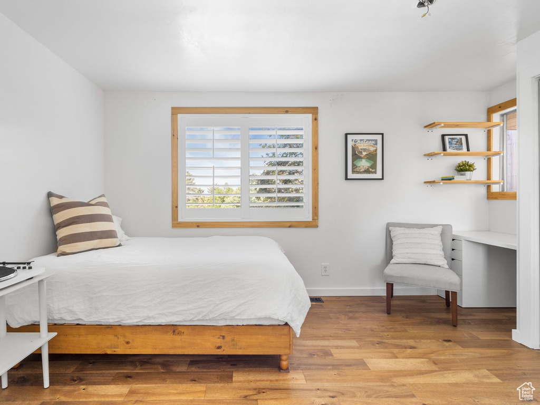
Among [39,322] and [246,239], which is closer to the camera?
[39,322]

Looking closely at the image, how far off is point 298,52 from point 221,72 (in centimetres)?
82

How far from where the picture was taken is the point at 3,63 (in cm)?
218

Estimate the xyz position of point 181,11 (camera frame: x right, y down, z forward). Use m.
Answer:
(-0.58, -1.25, 2.08)

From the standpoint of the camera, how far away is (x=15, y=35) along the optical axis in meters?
2.28

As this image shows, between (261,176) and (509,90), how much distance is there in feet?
9.32

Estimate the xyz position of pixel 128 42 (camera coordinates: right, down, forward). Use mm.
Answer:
(-1114, -1256, 2512)

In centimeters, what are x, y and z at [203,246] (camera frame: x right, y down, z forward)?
(-58, 38, 279)

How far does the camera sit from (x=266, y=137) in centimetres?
369

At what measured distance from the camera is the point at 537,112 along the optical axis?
2.41 m

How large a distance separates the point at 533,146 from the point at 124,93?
3947 mm

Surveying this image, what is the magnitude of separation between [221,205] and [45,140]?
1758mm

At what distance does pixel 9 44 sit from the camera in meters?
2.23

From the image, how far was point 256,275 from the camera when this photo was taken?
2082 mm

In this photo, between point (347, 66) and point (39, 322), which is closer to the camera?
point (39, 322)

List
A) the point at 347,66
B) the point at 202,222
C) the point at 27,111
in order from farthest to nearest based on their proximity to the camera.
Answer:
the point at 202,222 > the point at 347,66 > the point at 27,111

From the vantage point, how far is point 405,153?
12.3ft

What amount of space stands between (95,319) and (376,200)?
3.03 meters

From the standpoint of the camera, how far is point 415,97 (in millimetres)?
3750

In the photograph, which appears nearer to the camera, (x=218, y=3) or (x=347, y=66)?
(x=218, y=3)

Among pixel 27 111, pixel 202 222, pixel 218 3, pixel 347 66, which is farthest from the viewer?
pixel 202 222

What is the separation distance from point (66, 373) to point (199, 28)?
8.21 feet

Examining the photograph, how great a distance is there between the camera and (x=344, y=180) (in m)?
3.75
